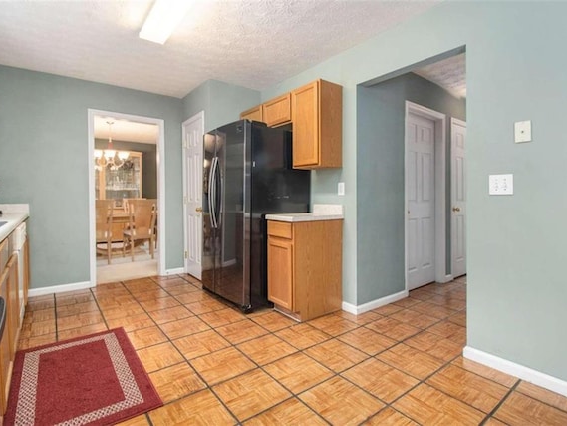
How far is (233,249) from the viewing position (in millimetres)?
2912

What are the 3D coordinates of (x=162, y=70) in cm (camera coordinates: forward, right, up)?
(328, -127, 149)

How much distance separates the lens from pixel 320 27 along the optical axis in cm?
250

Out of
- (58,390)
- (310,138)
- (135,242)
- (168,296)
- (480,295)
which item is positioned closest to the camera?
(58,390)

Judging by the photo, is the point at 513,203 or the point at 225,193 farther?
the point at 225,193

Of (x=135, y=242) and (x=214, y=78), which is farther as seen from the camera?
(x=135, y=242)

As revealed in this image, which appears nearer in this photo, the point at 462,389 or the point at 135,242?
the point at 462,389

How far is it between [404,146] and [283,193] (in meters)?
1.35

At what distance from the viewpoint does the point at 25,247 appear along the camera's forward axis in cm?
272

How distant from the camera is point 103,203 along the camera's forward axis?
16.1ft

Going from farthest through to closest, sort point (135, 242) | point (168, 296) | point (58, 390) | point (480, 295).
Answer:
point (135, 242), point (168, 296), point (480, 295), point (58, 390)

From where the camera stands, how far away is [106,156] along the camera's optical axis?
699 centimetres

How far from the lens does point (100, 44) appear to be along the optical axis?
270cm

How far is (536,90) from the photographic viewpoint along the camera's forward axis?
69.4 inches

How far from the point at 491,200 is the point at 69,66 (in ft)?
12.8

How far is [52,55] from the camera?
289 cm

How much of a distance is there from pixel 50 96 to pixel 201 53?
1819 millimetres

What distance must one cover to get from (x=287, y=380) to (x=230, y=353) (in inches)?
19.0

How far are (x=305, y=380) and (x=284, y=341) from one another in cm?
50

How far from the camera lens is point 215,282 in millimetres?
3176

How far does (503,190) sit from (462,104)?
9.41 ft

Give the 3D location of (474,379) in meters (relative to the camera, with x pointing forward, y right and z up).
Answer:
(1.82, 1.08, -0.94)

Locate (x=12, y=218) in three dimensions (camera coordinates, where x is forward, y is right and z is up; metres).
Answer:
(2.30, -2.01, -0.04)
